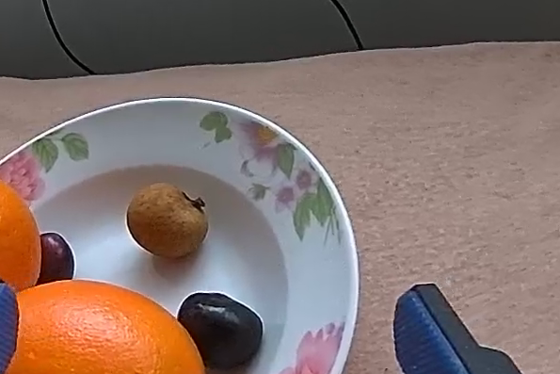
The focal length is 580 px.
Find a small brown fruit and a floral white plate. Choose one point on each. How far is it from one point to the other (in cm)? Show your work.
Small brown fruit: pixel (168, 222), depth ≈ 20.7 cm
Floral white plate: pixel (279, 248), depth ≈ 19.4 cm
Offset in the image plane ≈ 3.9 cm
Depth offset = 20.7 − 19.4 = 1.3 cm
Distance = √(offset in the image plane² + depth offset²) = √(3.9² + 1.3²) = 4.1 cm
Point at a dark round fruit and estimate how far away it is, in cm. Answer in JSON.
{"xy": [221, 324], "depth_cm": 17.4}
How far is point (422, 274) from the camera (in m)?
0.188
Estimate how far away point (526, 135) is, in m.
0.212
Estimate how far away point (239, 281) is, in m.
0.202
